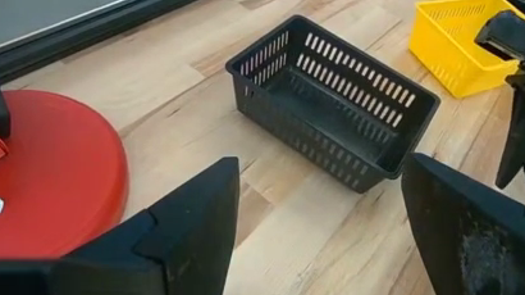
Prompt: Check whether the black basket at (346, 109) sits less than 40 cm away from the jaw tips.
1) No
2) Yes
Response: 2) Yes

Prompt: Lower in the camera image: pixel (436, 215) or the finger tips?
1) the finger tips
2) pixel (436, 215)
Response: 2) pixel (436, 215)

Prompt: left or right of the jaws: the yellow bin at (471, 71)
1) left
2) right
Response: 2) right

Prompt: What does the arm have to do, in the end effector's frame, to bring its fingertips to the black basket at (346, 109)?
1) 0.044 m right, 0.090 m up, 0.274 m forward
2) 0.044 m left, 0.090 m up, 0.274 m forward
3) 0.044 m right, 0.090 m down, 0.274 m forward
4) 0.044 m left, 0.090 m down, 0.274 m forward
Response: 3) 0.044 m right, 0.090 m down, 0.274 m forward

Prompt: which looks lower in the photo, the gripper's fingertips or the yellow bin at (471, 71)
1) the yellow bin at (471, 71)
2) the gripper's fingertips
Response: 2) the gripper's fingertips

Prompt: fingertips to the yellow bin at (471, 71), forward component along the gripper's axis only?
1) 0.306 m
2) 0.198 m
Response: 1) 0.306 m

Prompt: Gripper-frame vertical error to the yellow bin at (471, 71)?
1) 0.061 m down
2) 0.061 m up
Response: 1) 0.061 m down

